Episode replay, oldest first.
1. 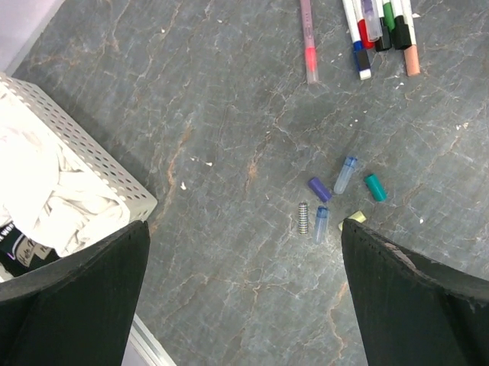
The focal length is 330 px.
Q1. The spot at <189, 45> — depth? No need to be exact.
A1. About 17 in

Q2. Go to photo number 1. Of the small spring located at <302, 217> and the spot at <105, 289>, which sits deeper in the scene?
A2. The small spring located at <302, 217>

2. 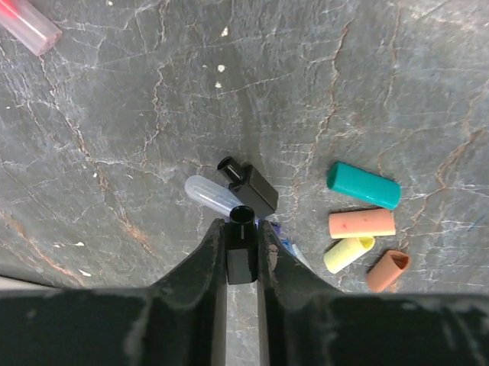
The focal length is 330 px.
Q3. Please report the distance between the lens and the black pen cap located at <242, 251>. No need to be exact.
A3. About 4 in

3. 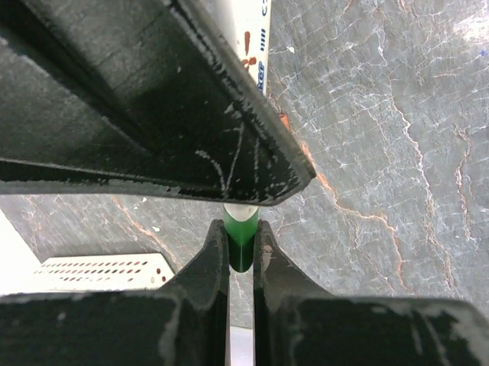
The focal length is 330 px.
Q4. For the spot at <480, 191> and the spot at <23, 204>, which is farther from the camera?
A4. The spot at <23, 204>

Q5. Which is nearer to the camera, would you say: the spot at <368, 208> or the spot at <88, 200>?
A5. The spot at <368, 208>

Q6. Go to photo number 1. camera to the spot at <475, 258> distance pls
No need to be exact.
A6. About 14 in

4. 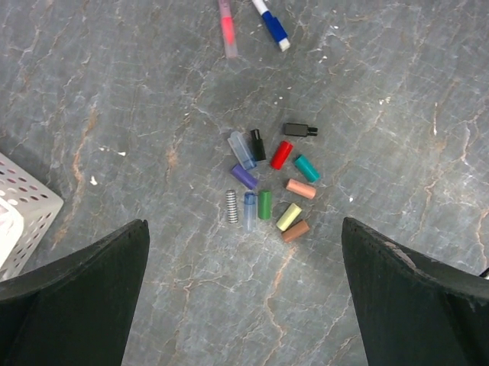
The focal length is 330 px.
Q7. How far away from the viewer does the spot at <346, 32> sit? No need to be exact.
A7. About 13 in

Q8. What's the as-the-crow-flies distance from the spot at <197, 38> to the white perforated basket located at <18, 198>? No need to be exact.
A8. About 9 in

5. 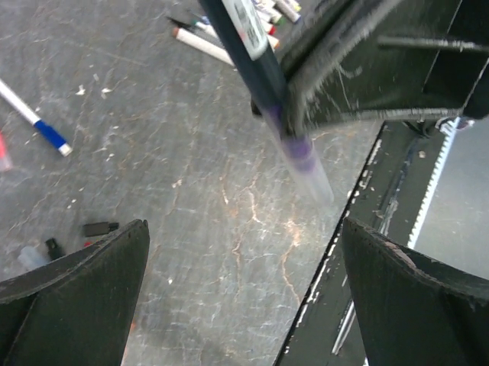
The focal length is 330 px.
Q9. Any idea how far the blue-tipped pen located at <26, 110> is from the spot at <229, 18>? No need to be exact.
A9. About 13 in

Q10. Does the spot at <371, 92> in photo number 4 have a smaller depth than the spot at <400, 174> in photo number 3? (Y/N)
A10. N

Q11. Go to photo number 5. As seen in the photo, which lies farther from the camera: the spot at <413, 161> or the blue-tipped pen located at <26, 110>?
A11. The spot at <413, 161>

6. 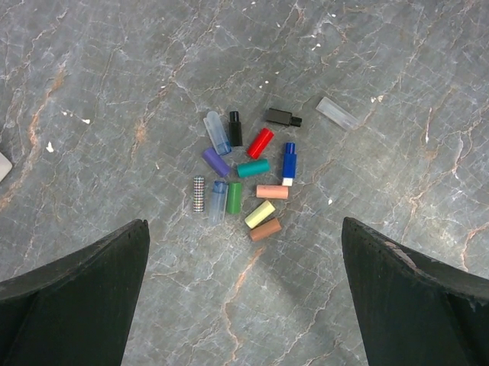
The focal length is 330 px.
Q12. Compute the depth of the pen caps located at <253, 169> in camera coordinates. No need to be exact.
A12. About 12 in

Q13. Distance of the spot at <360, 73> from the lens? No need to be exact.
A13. About 12 in

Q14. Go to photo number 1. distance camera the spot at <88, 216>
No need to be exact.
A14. About 16 in

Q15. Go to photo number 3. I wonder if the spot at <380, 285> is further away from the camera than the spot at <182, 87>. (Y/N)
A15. Y

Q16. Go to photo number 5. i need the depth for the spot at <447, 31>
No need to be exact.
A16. About 4 in

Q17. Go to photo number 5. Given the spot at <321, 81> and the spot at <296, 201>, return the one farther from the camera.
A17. The spot at <296, 201>

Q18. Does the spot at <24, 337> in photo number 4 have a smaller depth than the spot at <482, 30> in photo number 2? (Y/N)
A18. Y

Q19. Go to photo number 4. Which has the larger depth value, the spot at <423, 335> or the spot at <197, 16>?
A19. The spot at <197, 16>

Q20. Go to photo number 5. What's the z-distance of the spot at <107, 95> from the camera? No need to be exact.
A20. About 14 in

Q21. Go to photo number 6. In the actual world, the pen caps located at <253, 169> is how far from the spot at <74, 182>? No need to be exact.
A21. About 7 in

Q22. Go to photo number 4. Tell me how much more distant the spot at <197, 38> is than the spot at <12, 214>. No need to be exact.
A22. About 2 in

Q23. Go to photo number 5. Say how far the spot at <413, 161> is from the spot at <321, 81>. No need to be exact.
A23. About 19 in

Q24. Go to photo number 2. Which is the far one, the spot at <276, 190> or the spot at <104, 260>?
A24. The spot at <104, 260>

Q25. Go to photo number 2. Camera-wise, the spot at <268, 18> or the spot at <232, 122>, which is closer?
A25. The spot at <268, 18>

